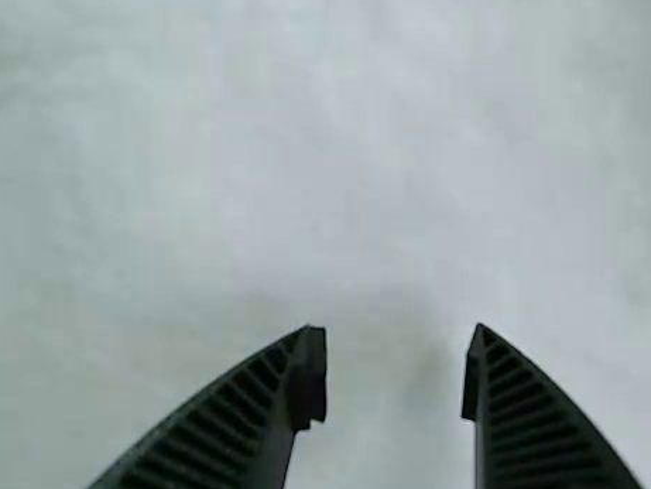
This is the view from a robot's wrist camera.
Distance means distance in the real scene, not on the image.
pixel x=463, y=21–pixel x=360, y=236 distance - 2in
camera depth of pixel x=623, y=6 - 5in
measured depth of pixel x=27, y=85 - 6in
pixel x=212, y=411 or pixel x=463, y=21 farther away - pixel x=463, y=21
pixel x=232, y=331 camera distance - 6in
pixel x=360, y=236 distance from viewpoint - 6in
lens-to-pixel x=124, y=416 distance - 6in
